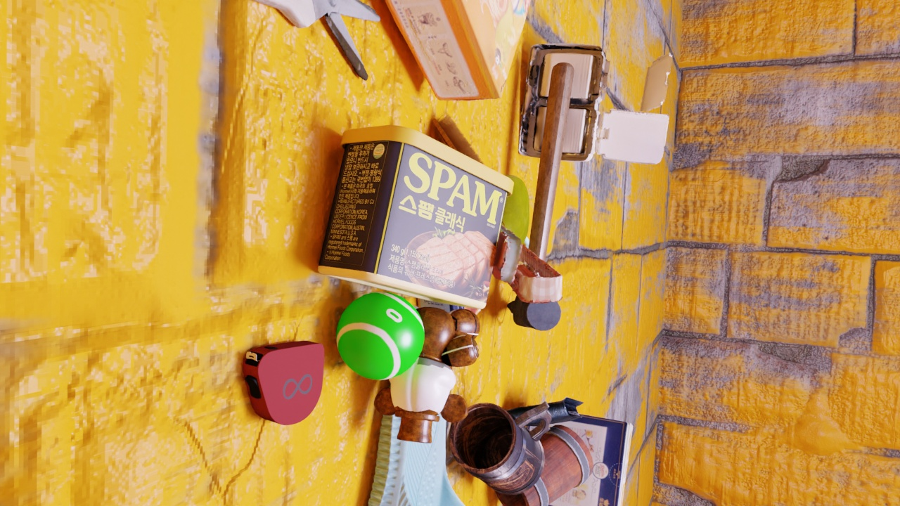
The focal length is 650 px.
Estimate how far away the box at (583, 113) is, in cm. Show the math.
Edge pixels: (520, 119), (669, 119)
Physical size across the line of sight ≈ 18.8 cm
Size in pixels = 669 - 520 = 149 px
Depth = focal length * physical size / size in pixels = 650 * 18.8 / 149 = 82.0 cm
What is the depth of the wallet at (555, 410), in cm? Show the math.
Edge pixels: (512, 416), (582, 402)
Physical size across the line of sight ≈ 9.6 cm
Size in pixels = sqrt((582 - 512)^2 + (416 - 402)^2) = 71 px
Depth = focal length * physical size / size in pixels = 650 * 9.6 / 71 = 87.9 cm
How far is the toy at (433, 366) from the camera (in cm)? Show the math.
Edge pixels: (440, 308), (413, 441)
Physical size across the line of sight ≈ 11.1 cm
Size in pixels = sqrt((440 - 413)^2 + (441 - 308)^2) = 136 px
Depth = focal length * physical size / size in pixels = 650 * 11.1 / 136 = 53.1 cm
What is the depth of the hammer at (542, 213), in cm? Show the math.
Edge pixels: (555, 64), (540, 329)
Physical size across the line of sight ≈ 32.0 cm
Size in pixels = sqrt((555 - 540)^2 + (329 - 64)^2) = 265 px
Depth = focal length * physical size / size in pixels = 650 * 32.0 / 265 = 78.5 cm
